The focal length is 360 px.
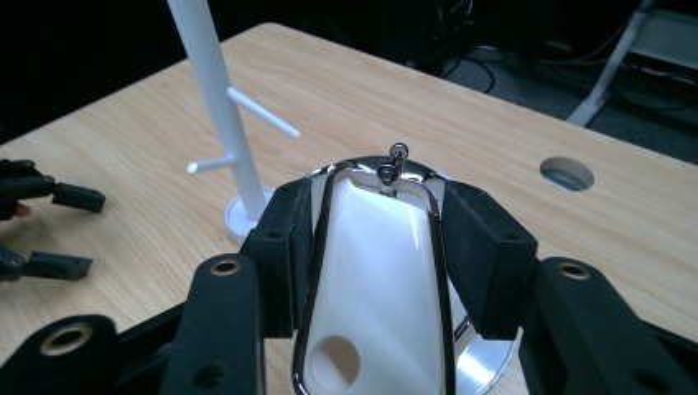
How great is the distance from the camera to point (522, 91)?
5.187 ft

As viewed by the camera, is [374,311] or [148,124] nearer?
[374,311]

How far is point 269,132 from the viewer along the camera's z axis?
0.42 m

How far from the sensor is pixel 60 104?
640 mm

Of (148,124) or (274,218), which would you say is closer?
(274,218)

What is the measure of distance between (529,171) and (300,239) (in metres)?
0.34

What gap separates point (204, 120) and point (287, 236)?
16.57 inches

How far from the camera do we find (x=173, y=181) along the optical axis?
14.78 inches

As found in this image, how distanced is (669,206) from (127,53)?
0.88 meters

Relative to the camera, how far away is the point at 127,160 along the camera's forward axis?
40.3 centimetres

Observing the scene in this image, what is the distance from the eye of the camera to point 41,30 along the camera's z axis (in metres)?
0.58

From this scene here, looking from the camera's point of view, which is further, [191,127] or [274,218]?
[191,127]

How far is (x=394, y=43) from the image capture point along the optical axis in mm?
1582

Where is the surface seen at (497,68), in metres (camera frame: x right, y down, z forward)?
(0.721, -0.622, 1.718)

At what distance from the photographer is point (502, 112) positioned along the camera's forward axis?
0.43 m

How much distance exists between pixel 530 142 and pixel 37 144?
0.58m

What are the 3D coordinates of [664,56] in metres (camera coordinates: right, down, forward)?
(1.136, -0.505, 1.280)

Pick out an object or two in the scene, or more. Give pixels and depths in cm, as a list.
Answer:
- white flat handle [374, 278]: 9.5 cm
